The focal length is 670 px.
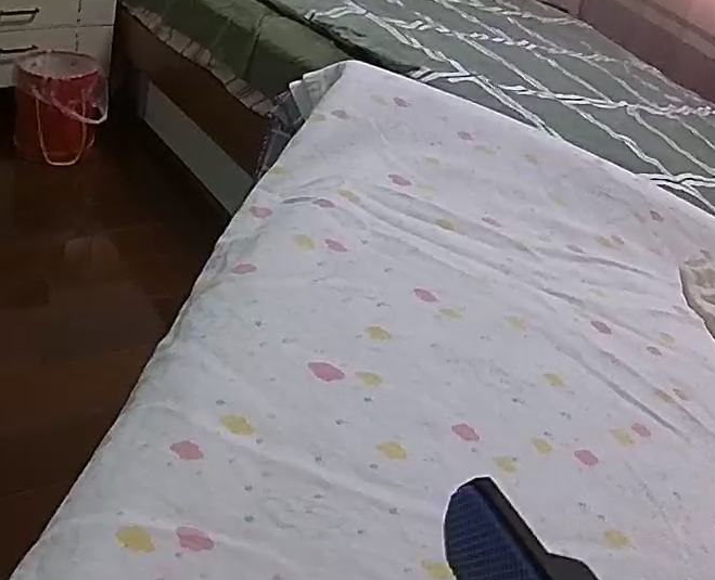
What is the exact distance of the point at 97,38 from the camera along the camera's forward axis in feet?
5.461

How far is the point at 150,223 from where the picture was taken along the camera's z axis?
4.903ft

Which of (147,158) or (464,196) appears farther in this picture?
(147,158)

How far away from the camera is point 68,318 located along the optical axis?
1.188 meters

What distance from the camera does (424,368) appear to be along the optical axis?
0.232 m

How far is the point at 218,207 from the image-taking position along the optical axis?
1.593 meters

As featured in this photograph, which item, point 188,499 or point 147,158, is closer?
point 188,499

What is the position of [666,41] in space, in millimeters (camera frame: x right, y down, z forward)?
(1592, -1172, 2874)

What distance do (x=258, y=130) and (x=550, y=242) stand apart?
3.558ft

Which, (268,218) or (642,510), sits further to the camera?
(268,218)

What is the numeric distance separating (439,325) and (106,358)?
1.016 meters

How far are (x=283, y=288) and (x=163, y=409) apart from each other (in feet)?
0.240

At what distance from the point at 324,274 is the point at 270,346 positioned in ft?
0.163

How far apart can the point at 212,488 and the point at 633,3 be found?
137.29 inches

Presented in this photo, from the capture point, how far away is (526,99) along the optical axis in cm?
123.0

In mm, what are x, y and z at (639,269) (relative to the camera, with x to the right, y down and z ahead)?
(159, -12, 348)

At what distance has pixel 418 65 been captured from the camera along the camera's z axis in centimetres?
116.3

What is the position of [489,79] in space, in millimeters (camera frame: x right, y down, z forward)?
(279, -407, 1266)

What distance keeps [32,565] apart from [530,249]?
264mm

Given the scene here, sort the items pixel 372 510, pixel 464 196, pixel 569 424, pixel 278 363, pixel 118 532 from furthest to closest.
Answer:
pixel 464 196 > pixel 569 424 > pixel 278 363 > pixel 372 510 > pixel 118 532

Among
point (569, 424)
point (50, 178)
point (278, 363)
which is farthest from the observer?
point (50, 178)

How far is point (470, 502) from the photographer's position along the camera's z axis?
109 millimetres

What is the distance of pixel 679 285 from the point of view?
1.169 ft
